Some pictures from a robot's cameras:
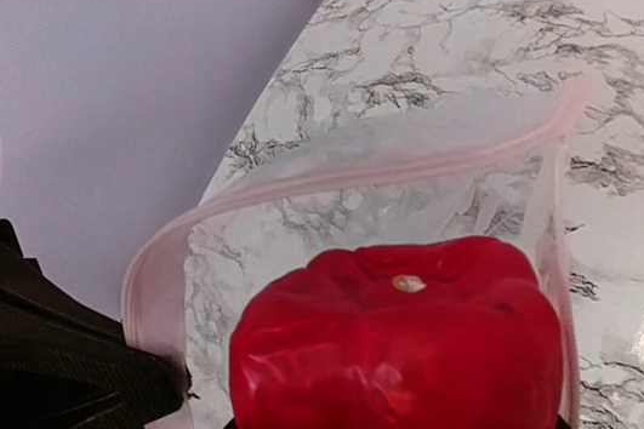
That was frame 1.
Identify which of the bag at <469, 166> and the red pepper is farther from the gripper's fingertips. The bag.
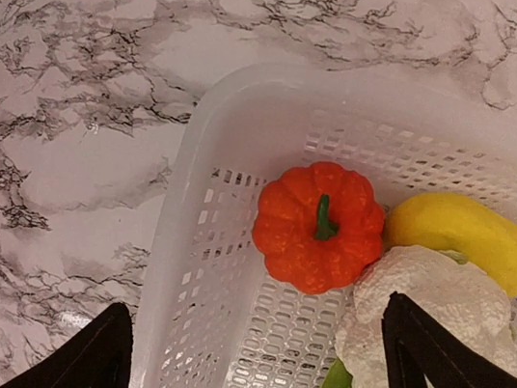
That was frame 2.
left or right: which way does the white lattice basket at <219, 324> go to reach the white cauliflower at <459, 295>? Right.
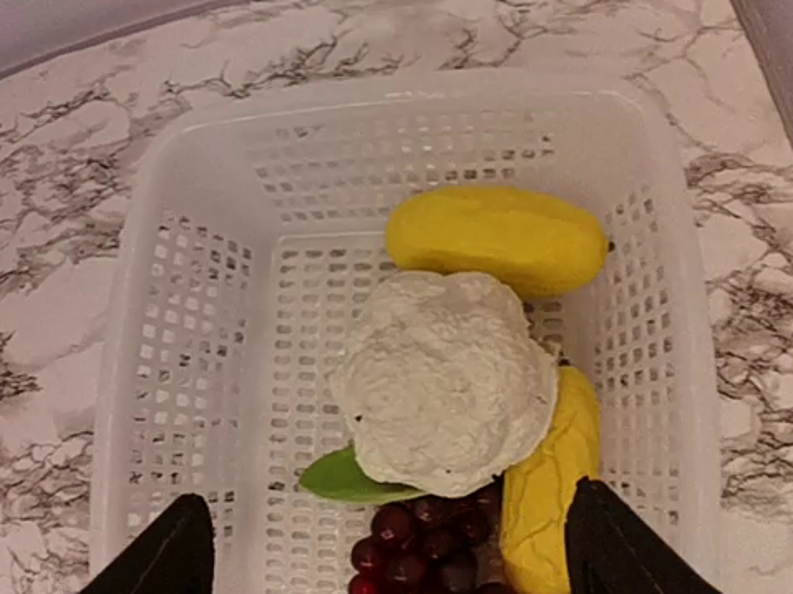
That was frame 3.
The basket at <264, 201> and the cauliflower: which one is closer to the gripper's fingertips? The cauliflower.
